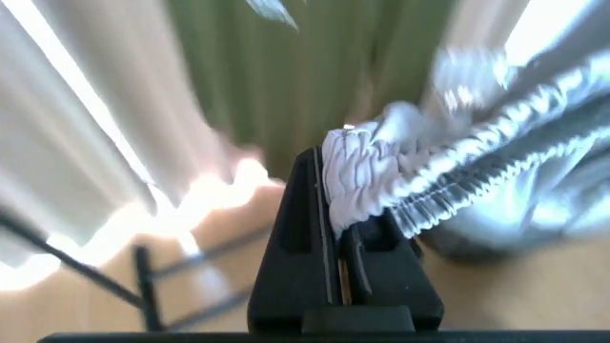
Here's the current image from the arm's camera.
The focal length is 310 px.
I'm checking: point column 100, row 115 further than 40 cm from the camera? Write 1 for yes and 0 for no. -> 1
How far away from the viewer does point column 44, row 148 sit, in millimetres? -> 552 mm
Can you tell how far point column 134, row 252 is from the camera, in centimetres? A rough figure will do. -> 82 cm
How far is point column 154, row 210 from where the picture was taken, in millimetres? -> 784 mm
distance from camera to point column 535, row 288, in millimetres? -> 798 mm
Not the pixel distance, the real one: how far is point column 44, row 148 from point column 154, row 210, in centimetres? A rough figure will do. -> 29 cm
